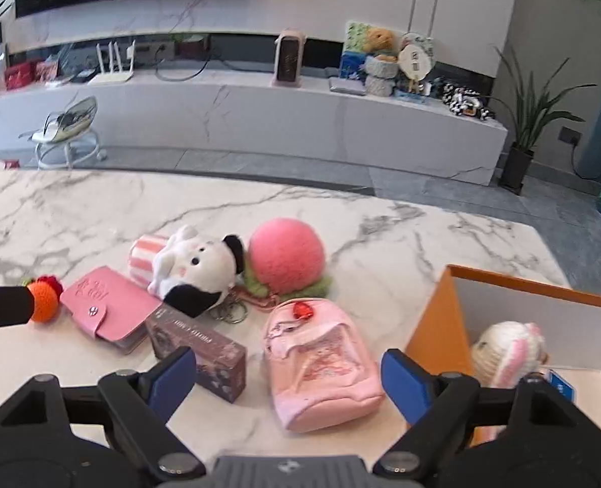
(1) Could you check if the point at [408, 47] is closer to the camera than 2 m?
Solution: Yes.
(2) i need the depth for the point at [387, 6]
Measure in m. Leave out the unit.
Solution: 1.39
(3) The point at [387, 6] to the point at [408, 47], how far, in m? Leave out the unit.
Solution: 0.21
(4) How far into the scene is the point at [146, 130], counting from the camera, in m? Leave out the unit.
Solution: 1.50
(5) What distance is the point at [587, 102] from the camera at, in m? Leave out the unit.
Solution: 1.56
